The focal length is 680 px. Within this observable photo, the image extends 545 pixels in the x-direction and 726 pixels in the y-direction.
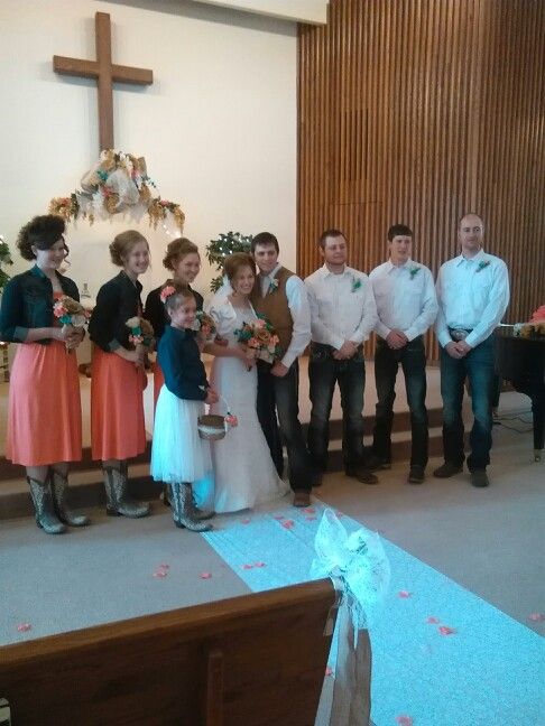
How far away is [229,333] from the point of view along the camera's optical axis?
3.80 meters

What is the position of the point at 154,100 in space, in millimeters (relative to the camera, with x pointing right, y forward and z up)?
(-1269, 7254, 2820)

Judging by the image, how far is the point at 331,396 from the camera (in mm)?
4262

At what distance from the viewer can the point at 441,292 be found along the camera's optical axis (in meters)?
4.50

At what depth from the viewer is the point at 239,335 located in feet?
12.3

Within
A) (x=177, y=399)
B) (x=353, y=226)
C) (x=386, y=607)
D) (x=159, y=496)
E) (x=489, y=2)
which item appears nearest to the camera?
(x=386, y=607)

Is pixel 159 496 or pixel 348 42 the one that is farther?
pixel 348 42

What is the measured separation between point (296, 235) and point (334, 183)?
0.77 m

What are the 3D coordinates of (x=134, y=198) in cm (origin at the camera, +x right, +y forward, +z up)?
(-137, 669, 163)

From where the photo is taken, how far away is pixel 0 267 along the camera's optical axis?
6.43 m

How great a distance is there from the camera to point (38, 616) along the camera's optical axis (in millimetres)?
2727

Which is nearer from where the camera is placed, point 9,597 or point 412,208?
point 9,597

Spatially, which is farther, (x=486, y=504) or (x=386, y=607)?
(x=486, y=504)

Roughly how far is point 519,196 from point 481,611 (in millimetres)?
5566

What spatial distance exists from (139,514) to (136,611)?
1.04 metres

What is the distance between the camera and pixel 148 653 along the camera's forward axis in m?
1.15

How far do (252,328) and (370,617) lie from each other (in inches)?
93.1

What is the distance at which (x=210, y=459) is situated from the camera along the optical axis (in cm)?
374

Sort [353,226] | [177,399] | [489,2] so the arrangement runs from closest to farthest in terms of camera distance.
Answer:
[177,399], [489,2], [353,226]

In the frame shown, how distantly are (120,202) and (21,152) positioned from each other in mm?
1133

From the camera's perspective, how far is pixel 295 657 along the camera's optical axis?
1.32 metres

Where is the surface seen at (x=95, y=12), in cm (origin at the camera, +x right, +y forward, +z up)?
(-178, 684, 354)

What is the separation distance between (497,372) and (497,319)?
112cm
